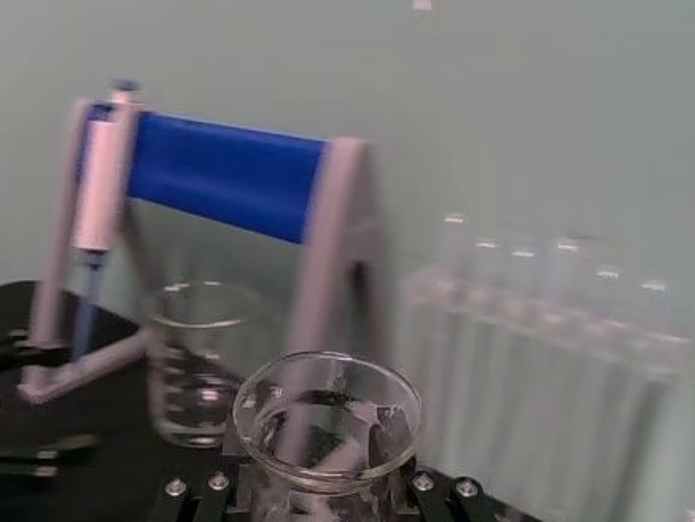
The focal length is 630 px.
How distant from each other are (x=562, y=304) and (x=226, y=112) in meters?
0.338

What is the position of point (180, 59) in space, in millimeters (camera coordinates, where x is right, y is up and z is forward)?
(-159, 192, 577)

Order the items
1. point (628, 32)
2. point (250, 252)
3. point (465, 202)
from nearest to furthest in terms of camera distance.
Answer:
point (628, 32)
point (465, 202)
point (250, 252)

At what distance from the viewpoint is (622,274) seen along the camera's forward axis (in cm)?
40.8

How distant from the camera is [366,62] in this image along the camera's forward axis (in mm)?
468

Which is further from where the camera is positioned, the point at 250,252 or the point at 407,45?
the point at 250,252

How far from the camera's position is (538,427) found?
46.6 cm

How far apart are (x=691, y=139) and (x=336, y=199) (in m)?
0.203

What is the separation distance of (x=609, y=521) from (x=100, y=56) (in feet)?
2.059

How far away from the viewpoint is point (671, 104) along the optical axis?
367mm

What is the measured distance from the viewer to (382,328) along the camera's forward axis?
1.582 ft

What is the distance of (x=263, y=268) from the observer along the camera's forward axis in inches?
23.16

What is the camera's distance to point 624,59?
14.70 inches

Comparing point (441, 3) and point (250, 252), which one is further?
point (250, 252)

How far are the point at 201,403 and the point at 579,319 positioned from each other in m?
0.302

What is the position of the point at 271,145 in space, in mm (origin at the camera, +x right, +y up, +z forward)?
(-52, 79, 422)

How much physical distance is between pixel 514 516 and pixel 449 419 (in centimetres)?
8.1

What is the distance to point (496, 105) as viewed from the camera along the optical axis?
422 mm

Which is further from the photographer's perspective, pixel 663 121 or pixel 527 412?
pixel 527 412

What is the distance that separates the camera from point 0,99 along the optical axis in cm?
77.9

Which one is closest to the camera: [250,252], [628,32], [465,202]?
[628,32]

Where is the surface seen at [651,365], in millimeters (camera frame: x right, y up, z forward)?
(160, -55, 350)

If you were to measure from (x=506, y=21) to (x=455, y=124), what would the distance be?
0.074 m
